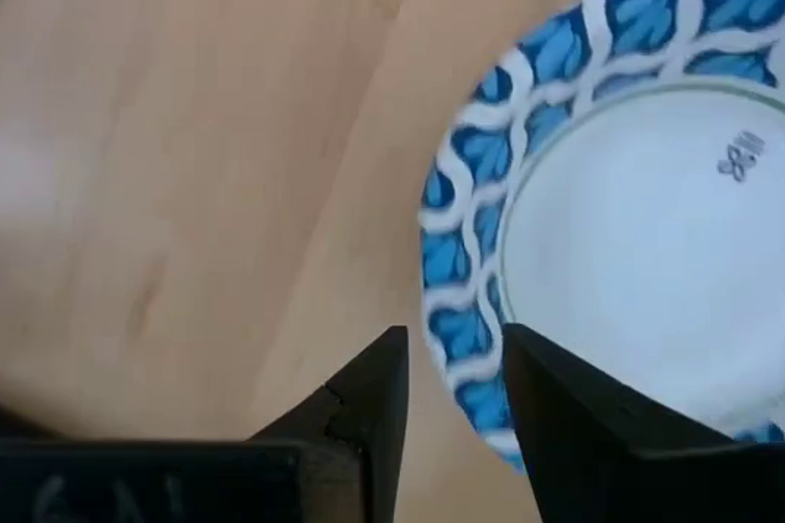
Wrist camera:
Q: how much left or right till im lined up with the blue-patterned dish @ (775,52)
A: right by 10.2 cm
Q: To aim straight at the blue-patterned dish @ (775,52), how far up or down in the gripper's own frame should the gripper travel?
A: up by 6.6 cm
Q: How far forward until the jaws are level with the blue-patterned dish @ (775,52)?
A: 6.2 cm
